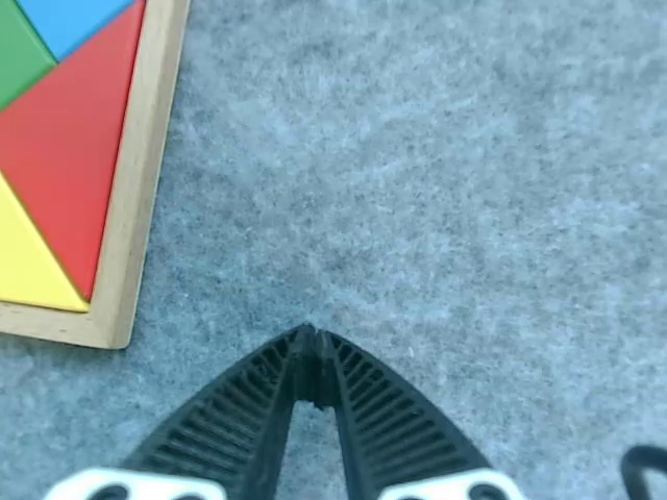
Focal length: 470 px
Give the depth of the surface at 225,282 relative to the camera. Report lengths in mm. Digits only.

143

How far from the camera would you say the surface at 16,359 is? Report lengths in mm. Digits only.

148

Tell me the distance from the viewpoint to the surface at 385,65. Report lengths in mm. Digits only.

145

